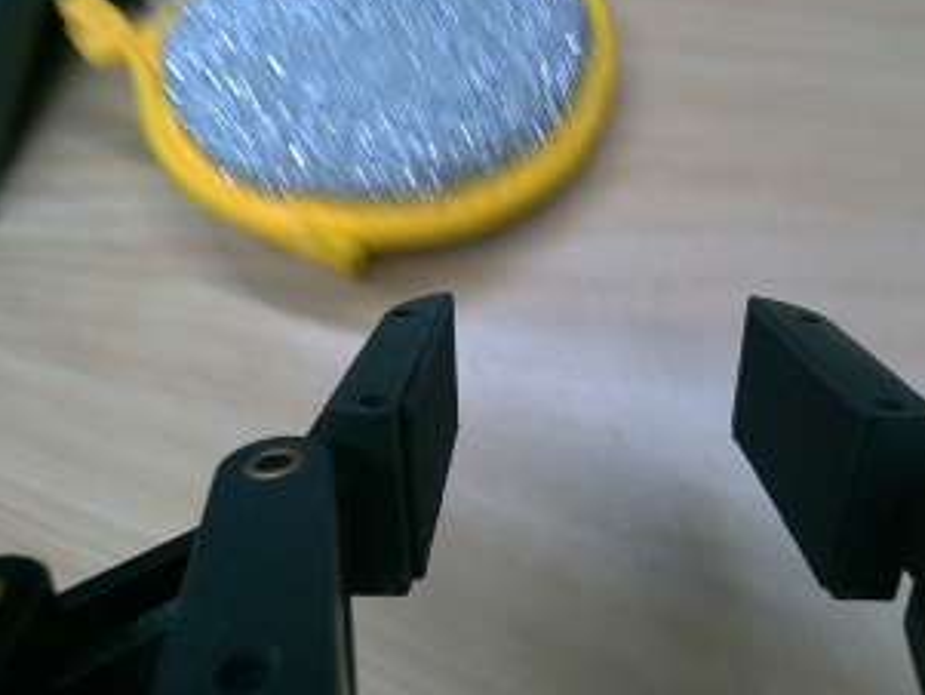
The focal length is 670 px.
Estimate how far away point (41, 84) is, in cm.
20.8
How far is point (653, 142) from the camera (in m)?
0.176
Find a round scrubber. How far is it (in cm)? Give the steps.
Position in the image: (373, 90)
Endpoints: (142, 113), (606, 113)
Span in pixels = 606 - 142 = 464 px
Actual span ≈ 11.0 cm
Depth = focal length × actual span / span in pixels = 670 × 11.0 / 464 = 15.9 cm
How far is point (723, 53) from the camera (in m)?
0.190
